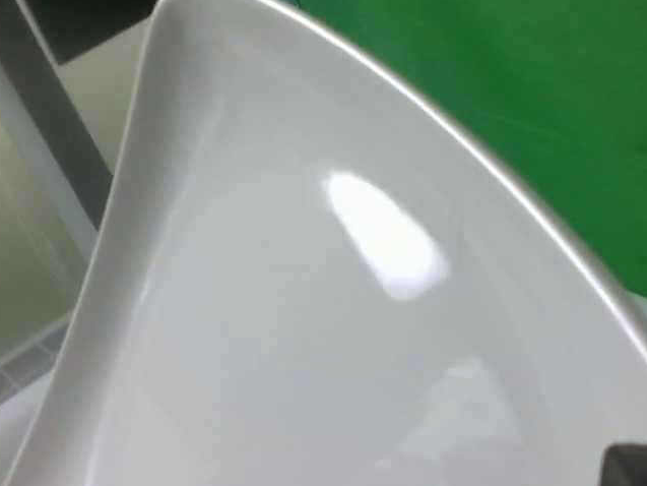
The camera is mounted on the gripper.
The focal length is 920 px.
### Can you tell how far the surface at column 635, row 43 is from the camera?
429 millimetres

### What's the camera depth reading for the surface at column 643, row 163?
460 millimetres

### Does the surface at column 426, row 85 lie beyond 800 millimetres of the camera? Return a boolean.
false

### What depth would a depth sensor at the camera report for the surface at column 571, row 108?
481 millimetres

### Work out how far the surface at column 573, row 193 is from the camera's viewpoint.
514 millimetres

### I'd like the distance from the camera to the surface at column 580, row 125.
483 millimetres

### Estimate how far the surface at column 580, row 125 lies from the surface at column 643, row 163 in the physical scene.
40 millimetres

